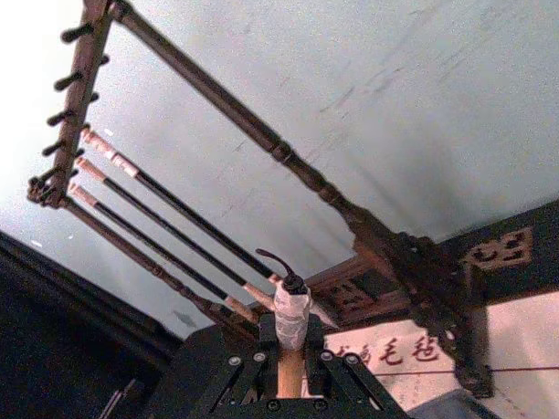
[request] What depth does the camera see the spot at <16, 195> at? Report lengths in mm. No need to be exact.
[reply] 717 mm
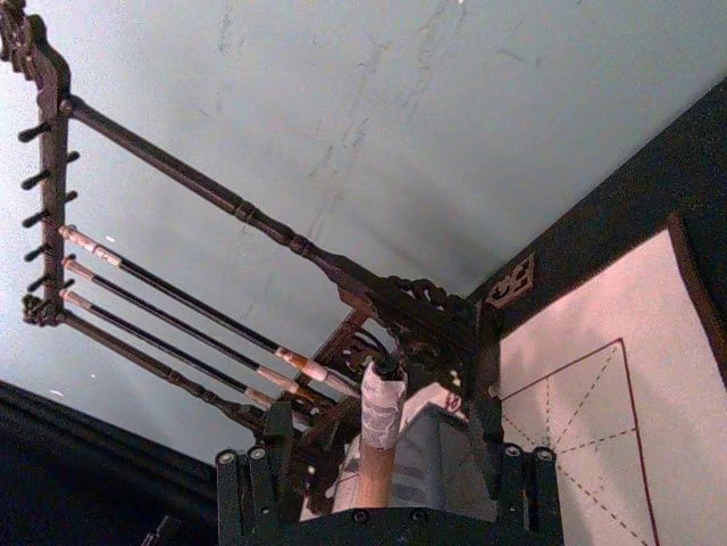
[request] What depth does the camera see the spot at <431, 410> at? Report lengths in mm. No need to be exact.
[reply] 228 mm
